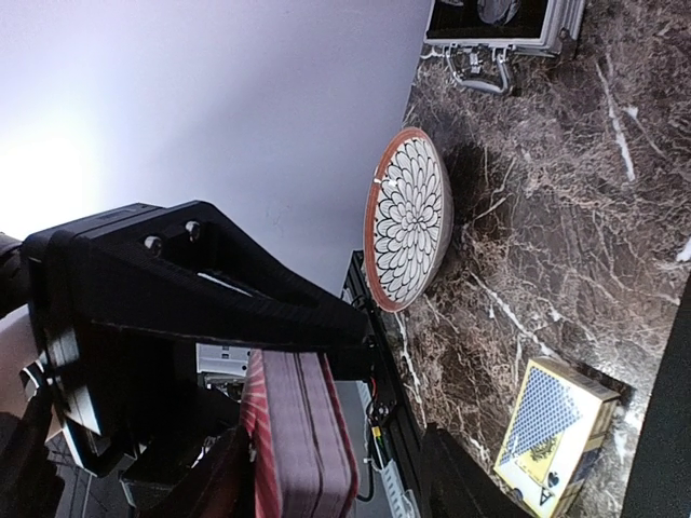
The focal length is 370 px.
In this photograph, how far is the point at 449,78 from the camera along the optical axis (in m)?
0.367

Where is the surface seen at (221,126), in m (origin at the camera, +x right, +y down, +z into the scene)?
(-0.166, -0.194, 0.500)

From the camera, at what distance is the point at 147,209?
0.116 m

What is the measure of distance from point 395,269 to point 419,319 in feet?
0.235

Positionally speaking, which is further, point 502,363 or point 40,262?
point 502,363

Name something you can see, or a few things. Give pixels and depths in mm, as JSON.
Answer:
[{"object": "deck", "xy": [290, 453], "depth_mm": 60}]

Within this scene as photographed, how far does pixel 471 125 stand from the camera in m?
0.328

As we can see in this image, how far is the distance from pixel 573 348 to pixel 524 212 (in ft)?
0.357

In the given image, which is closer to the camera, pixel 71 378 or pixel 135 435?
pixel 71 378

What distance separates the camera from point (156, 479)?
0.106 metres

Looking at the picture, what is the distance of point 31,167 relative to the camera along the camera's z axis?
46.0 centimetres

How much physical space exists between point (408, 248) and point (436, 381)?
0.155 meters

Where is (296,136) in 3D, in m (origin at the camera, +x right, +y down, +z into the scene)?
(-0.058, -0.183, 0.529)

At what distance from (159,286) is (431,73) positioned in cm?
43.4

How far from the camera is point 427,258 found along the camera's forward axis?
37.7 cm

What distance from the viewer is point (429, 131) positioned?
413mm

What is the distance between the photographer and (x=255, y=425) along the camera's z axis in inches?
3.29

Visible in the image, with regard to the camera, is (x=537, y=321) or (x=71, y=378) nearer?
(x=71, y=378)
